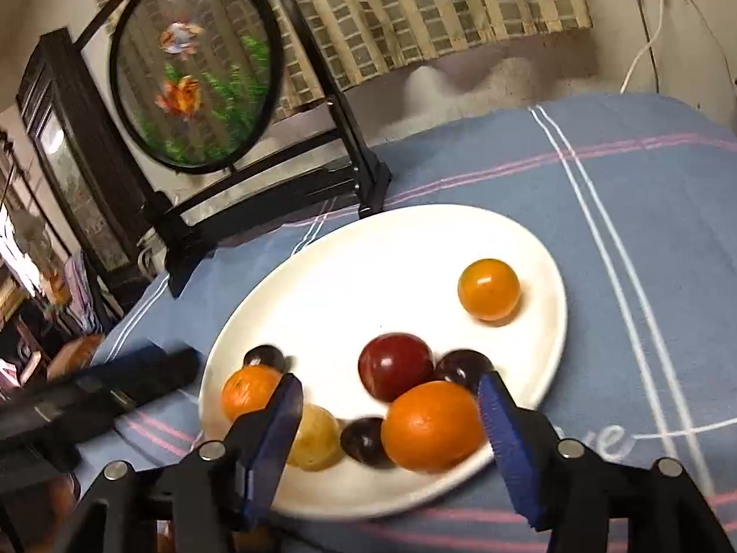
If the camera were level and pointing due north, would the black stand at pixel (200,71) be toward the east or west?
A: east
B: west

B

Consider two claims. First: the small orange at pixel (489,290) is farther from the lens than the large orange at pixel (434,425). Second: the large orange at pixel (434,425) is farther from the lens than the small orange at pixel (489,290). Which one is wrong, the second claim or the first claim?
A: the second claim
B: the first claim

A

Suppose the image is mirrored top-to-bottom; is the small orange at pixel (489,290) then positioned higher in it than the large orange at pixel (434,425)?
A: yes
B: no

B

